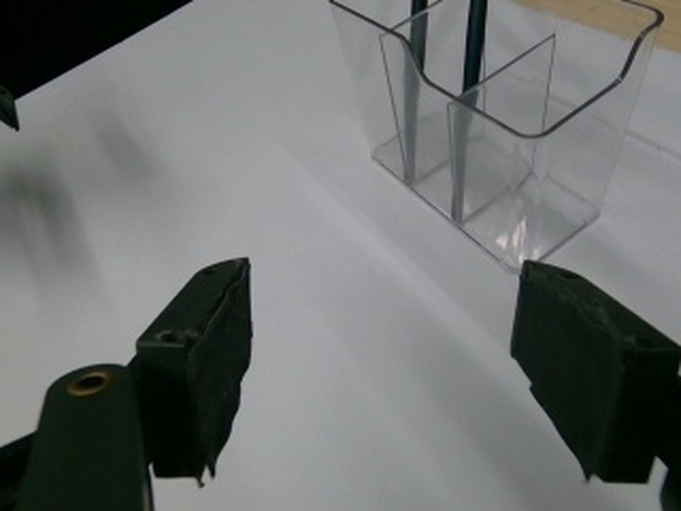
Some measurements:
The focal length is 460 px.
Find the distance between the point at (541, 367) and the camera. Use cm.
8.9 cm, roughly.
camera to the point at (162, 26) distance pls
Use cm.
It's roughly 49.2 cm from the lens.
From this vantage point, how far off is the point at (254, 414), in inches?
The point at (254, 414) sits about 8.5 in away.
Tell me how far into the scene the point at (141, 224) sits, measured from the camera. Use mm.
About 316 mm from the camera.
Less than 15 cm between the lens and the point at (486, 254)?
no
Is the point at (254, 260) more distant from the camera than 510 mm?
no
